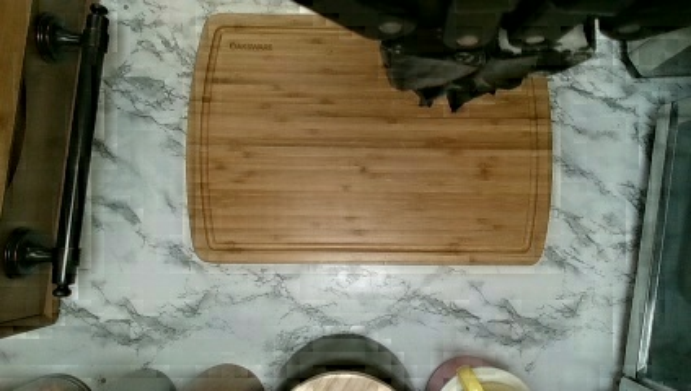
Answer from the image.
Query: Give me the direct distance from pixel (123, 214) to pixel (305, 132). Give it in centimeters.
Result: about 23.4 centimeters
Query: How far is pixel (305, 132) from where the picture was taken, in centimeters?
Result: about 58.3 centimeters
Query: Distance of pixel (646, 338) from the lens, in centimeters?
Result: about 54.8 centimeters
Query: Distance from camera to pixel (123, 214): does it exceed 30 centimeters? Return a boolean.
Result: true
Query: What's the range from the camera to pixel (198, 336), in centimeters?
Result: about 57.7 centimeters
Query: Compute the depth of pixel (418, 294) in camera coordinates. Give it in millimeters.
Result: about 585 millimeters
